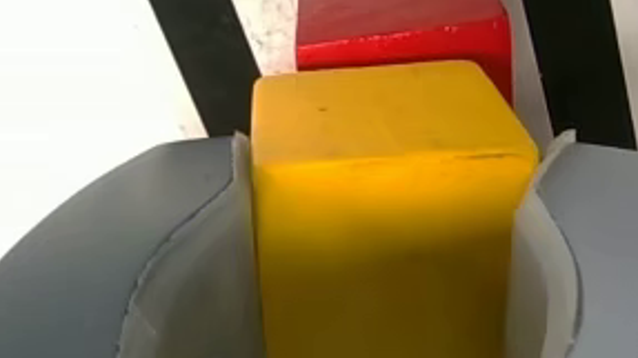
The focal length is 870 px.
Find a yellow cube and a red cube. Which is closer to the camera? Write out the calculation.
Yellow cube: pixel (392, 172), depth ≈ 11.3 cm
Red cube: pixel (443, 14), depth ≈ 16.0 cm
Comparison: 11.3 < 16.0
Closer to the camera: yellow cube
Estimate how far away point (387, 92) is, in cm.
13.6
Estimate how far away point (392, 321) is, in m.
0.122
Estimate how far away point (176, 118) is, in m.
0.214
